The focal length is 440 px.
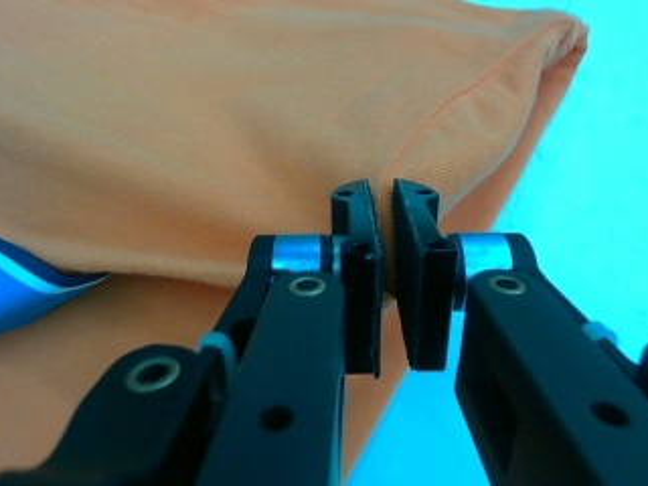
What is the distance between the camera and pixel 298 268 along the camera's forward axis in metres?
0.088

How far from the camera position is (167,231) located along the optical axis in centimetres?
14.5

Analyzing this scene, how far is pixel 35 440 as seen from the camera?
0.440 feet

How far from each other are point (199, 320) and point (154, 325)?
1.6 centimetres

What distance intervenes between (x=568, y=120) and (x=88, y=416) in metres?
0.240

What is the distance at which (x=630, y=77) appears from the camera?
0.770 ft

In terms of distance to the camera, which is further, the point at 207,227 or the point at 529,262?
the point at 207,227

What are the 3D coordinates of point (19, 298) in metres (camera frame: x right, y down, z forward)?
(-0.090, 0.017, 0.134)

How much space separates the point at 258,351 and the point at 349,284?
3.1 cm

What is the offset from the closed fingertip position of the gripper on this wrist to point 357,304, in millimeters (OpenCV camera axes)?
(-8, 6, -23)

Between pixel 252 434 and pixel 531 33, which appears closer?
pixel 252 434

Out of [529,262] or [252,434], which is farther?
[529,262]

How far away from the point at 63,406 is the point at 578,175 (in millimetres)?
224

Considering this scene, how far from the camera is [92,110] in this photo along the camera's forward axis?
174 millimetres

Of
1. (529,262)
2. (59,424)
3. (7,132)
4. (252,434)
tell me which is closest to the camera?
(252,434)

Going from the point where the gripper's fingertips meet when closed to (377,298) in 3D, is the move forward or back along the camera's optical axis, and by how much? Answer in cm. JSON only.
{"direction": "back", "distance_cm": 2.3}

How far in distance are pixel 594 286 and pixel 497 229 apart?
0.044 metres

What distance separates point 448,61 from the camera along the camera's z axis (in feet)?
0.586

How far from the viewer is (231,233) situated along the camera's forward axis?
0.466ft

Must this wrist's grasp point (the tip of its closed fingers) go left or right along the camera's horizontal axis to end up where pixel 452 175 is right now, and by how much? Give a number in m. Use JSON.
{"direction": "right", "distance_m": 0.028}

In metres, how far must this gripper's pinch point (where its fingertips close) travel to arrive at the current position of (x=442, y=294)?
0.028

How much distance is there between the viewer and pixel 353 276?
3.41 inches

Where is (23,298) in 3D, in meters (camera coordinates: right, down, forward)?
(-0.087, 0.016, 0.132)

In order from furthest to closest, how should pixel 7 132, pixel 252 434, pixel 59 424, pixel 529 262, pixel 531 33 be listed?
pixel 531 33
pixel 7 132
pixel 59 424
pixel 529 262
pixel 252 434

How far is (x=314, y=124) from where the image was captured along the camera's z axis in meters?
0.163

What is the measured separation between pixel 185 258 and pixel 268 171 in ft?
0.136

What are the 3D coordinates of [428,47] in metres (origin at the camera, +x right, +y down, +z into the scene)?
(0.045, -0.084, 0.187)
